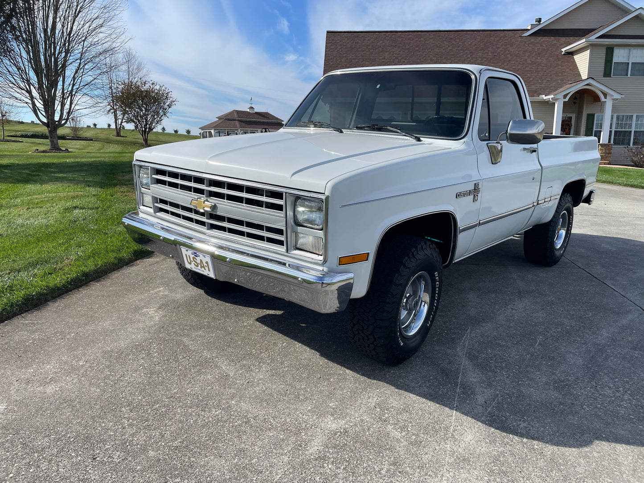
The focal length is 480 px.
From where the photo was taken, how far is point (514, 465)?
2346 mm

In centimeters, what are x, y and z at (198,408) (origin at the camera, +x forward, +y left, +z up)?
(273, 71, -96)

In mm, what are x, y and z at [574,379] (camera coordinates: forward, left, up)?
(3105, -1649, -904)

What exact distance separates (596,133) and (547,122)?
219 cm

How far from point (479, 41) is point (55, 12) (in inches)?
842

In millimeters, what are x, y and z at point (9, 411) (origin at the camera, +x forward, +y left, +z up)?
(2678, 1761, -958)

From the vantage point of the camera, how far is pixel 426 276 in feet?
10.9

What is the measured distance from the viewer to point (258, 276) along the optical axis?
2803 mm

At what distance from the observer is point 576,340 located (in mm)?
3686

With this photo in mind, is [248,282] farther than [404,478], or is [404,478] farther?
[248,282]

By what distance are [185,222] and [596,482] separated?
286cm

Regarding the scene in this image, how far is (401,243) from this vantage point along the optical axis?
3.09 meters

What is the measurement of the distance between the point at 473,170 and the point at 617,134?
23020 millimetres

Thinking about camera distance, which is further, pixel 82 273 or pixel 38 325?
pixel 82 273

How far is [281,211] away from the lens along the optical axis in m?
2.75

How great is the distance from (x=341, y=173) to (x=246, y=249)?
78 cm

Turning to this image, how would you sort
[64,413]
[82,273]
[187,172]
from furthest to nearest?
[82,273] → [187,172] → [64,413]

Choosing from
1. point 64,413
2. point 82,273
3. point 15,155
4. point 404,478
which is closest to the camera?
point 404,478

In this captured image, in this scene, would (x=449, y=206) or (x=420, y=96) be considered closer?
(x=449, y=206)

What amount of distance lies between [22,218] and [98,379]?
575 cm

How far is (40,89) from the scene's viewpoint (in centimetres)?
2645

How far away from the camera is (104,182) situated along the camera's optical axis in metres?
11.7

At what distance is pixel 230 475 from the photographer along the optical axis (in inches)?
88.0
